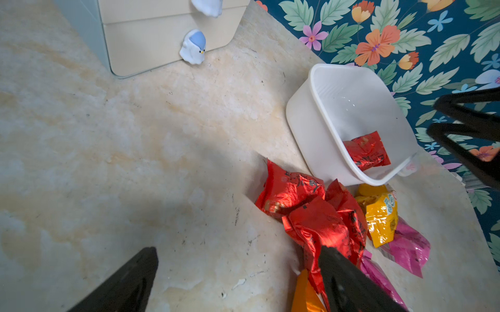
**The red packet at (x=367, y=152) closer than 50 centimetres to the fingertips? Return a boolean.**
True

**you need to point at the small white plush toy at (x=191, y=52) - up or down in your camera picture?**
Up

**Please say if the small white plush toy at (x=191, y=52) is on the left or right of the tool.**
Left

**How far away along the pointing direction is the small white plush toy at (x=191, y=52) from the gripper fingertips? Say it as you would aloud.**
Sixteen centimetres

